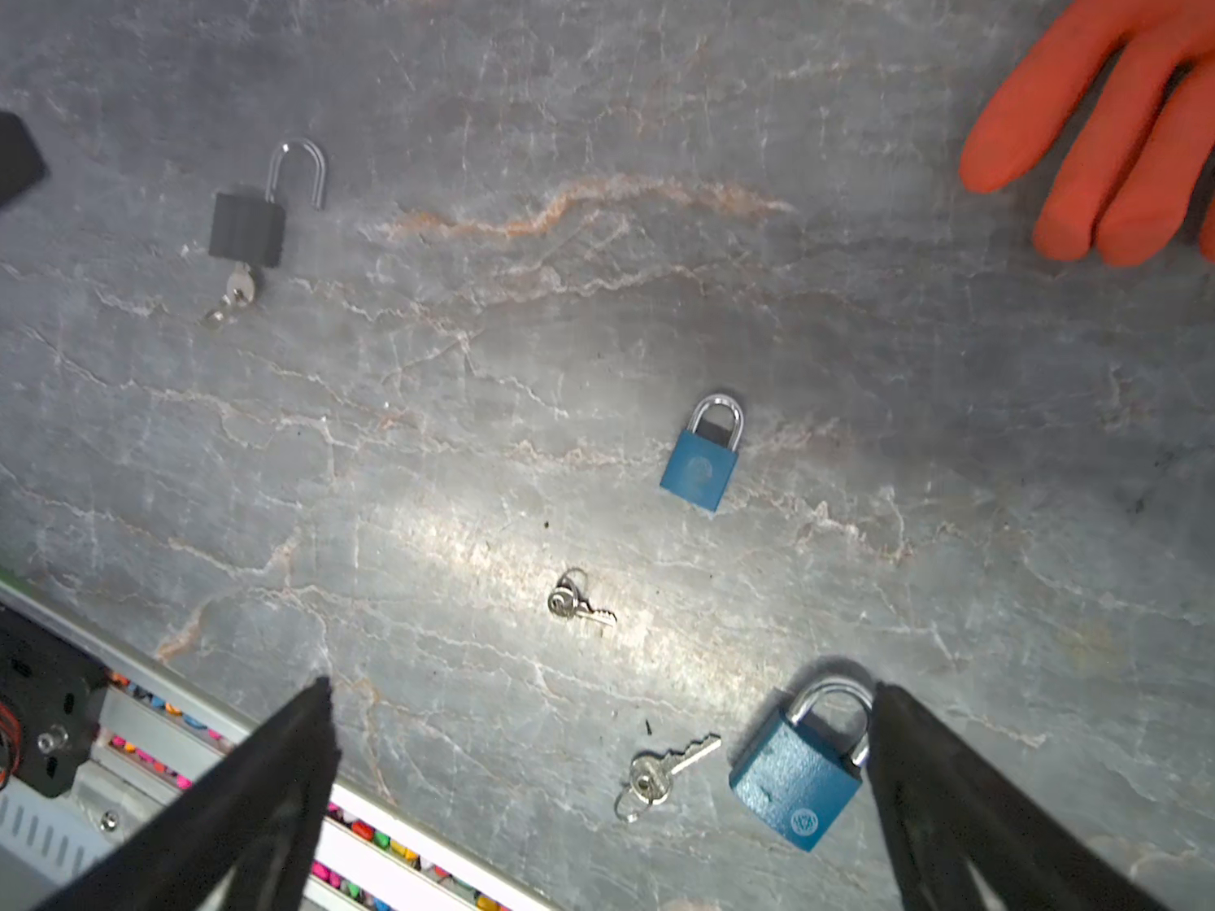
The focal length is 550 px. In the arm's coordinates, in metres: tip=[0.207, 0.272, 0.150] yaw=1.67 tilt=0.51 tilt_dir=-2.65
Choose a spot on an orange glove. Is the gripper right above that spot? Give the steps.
Orange glove: at (1180, 21)
Going straight down, the gripper lands at: (664, 532)
Gap right in the picture ~ 0.169 m
Gap up in the picture ~ 0.166 m
Picture right, in the arm's axes = (cos(yaw), sin(yaw)) = (cos(1.67), sin(1.67)) = (-0.099, 0.995)
Picture up, in the arm's axes = (-sin(yaw), cos(yaw)) = (-0.995, -0.099)
Move = gap right * picture right + gap up * picture up = 0.169 * (-0.099, 0.995) + 0.166 * (-0.995, -0.099) = (-0.182, 0.152) m
Goal = tip + move = (0.207, 0.272) + (-0.182, 0.152) = (0.025, 0.424) m
Length of the move = sqrt((-0.182)**2 + 0.152**2) = 0.237 m
Lined up (within 0.02 m)? 0.237 >= 0.02, so no
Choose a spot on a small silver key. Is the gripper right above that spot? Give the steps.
Small silver key: at (654, 770)
Going straight down, the gripper lands at: (664, 532)
Gap right in the picture ~ -0.005 m
Gap up in the picture ~ -0.096 m
Picture right, in the arm's axes = (cos(yaw), sin(yaw)) = (cos(1.67), sin(1.67)) = (-0.099, 0.995)
Picture up, in the arm's axes = (-sin(yaw), cos(yaw)) = (-0.995, -0.099)
Move = gap right * picture right + gap up * picture up = -0.005 * (-0.099, 0.995) + (-0.096) * (-0.995, -0.099) = (0.096, 0.005) m
Goal = tip + move = (0.207, 0.272) + (0.096, 0.005) = (0.303, 0.277) m
Length of the move = sqrt(0.096**2 + 0.005**2) = 0.096 m
Lined up (within 0.02 m)? 0.096 >= 0.02, so no
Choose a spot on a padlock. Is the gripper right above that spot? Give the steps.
Padlock: at (795, 780)
Going straight down, the gripper lands at: (664, 532)
Gap right in the picture ~ 0.051 m
Gap up in the picture ~ -0.084 m
Picture right, in the arm's axes = (cos(yaw), sin(yaw)) = (cos(1.67), sin(1.67)) = (-0.099, 0.995)
Picture up, in the arm's axes = (-sin(yaw), cos(yaw)) = (-0.995, -0.099)
Move = gap right * picture right + gap up * picture up = 0.051 * (-0.099, 0.995) + (-0.084) * (-0.995, -0.099) = (0.079, 0.059) m
Goal = tip + move = (0.207, 0.272) + (0.079, 0.059) = (0.286, 0.331) m
Length of the move = sqrt(0.079**2 + 0.059**2) = 0.099 m
Lined up (within 0.02 m)? 0.099 >= 0.02, so no
